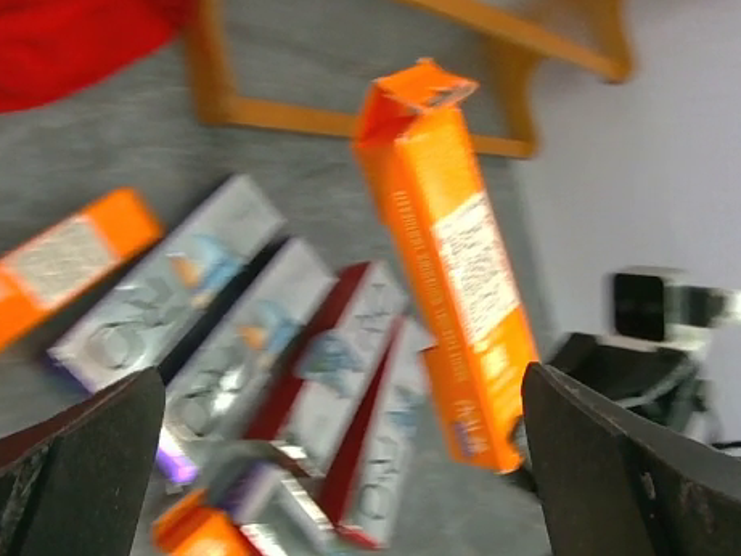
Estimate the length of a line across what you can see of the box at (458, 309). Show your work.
Real size ≈ 17.5 cm
Edges: (404, 71), (495, 470)
Size in pixels = sqrt((495 - 404)^2 + (470 - 71)^2) = 409 px
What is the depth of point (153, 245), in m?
0.428
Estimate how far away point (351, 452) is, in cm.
47.3
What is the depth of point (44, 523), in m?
0.092
